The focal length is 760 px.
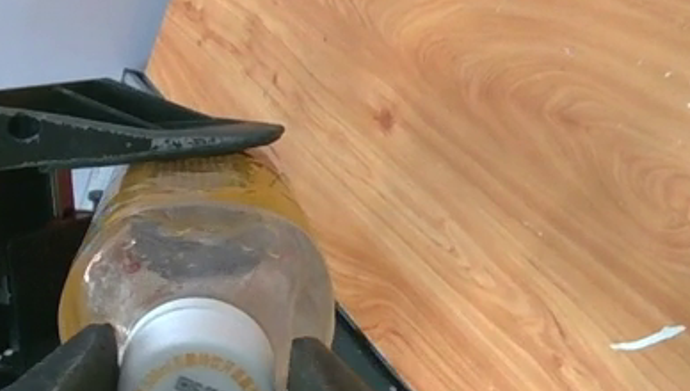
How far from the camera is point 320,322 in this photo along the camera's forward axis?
179mm

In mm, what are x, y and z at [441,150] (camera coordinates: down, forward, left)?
(-25, 452, -53)

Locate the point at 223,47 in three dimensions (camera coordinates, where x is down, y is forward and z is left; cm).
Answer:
(-12.6, 65.2, 10.5)

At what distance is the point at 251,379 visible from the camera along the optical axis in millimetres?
134

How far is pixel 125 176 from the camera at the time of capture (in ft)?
0.74

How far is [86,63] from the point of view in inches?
29.48

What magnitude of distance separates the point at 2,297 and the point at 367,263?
0.891 feet

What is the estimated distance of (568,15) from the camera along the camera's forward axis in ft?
1.32

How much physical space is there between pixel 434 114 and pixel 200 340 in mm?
345

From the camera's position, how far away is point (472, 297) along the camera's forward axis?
1.381 feet

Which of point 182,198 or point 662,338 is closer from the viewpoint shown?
point 182,198

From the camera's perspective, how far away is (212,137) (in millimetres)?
233

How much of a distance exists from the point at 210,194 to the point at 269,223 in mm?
24

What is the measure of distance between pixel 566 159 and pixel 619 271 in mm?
61

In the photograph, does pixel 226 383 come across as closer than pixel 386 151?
Yes

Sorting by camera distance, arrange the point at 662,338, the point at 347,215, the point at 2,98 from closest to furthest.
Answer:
the point at 2,98 → the point at 662,338 → the point at 347,215

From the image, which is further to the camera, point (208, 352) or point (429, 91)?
point (429, 91)

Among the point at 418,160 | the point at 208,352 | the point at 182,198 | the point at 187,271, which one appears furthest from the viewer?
the point at 418,160

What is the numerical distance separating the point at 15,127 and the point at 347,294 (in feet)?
1.01

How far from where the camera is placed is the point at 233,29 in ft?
2.11

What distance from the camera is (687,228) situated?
1.130 feet

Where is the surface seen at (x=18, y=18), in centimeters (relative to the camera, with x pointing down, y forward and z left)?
(-16.7, 69.2, 30.7)

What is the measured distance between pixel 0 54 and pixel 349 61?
376 millimetres
